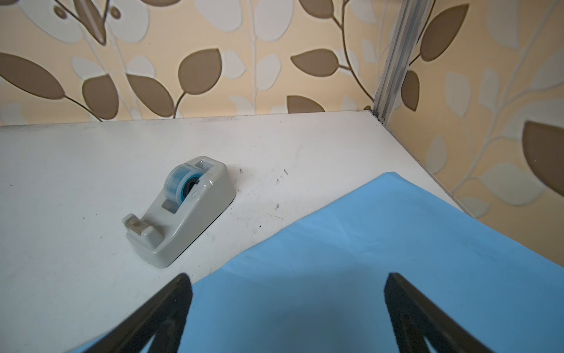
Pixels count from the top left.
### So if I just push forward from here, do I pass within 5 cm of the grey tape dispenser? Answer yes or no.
no

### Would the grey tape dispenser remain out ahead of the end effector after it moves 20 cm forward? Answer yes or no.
no

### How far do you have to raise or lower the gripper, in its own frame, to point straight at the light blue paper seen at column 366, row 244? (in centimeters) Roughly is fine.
down by 8 cm

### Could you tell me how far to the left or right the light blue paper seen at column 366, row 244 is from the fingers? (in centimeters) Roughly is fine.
right by 9 cm

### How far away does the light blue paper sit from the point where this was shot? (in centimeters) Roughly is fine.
22 cm

